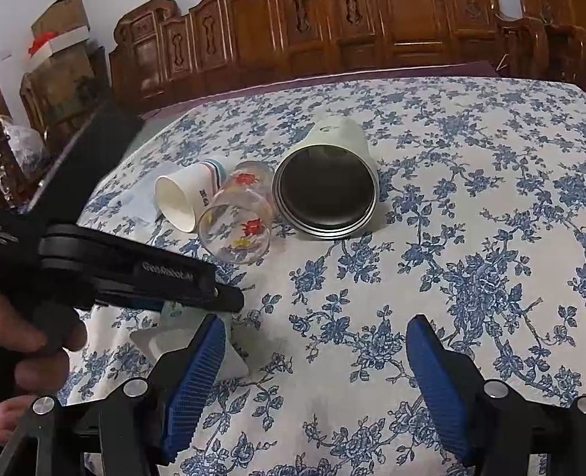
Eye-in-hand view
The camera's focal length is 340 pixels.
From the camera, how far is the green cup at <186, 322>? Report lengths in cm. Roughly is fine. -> It's 19 cm away.
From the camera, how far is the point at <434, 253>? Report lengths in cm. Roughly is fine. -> It's 27 cm away.
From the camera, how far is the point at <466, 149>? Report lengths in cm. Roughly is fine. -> It's 38 cm away.
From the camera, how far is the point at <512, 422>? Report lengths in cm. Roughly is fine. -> It's 6 cm away.
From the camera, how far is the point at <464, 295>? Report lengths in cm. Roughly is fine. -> It's 23 cm away.
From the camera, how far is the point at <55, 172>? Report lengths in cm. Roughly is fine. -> It's 12 cm away.
